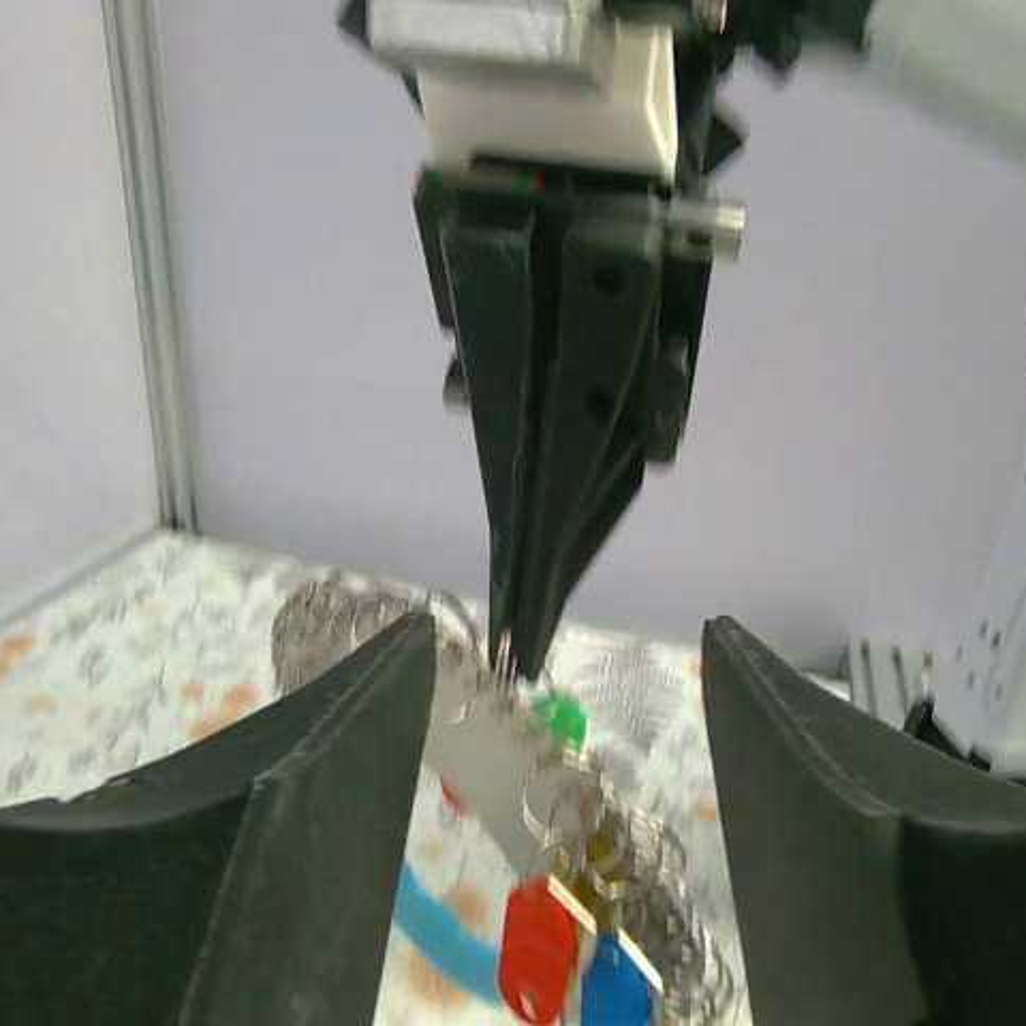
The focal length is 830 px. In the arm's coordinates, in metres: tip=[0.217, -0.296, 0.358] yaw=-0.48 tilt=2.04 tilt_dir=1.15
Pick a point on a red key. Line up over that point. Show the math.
Red key: at (539, 956)
Spot straight below the gripper: (519, 976)
Offset right in the image ≈ 0.004 m
Offset up in the image ≈ 0.003 m
Image right, in the arm's axes = (cos(yaw), sin(yaw)) = (cos(-0.48), sin(-0.48)) = (0.887, -0.462)
Image up, in the arm's axes = (-sin(yaw), cos(yaw)) = (0.462, 0.887)
Move = offset right × image right + offset up × image up = 0.004 × (0.887, -0.462) + 0.003 × (0.462, 0.887) = (0.005, 0.001) m
Target = tip + move = (0.217, -0.296) + (0.005, 0.001) = (0.222, -0.295) m
Distance to move = √(0.005² + 0.001²) = 0.005 m
Lined up before moving (within 0.02 m)? 0.005 < 0.02, so yes
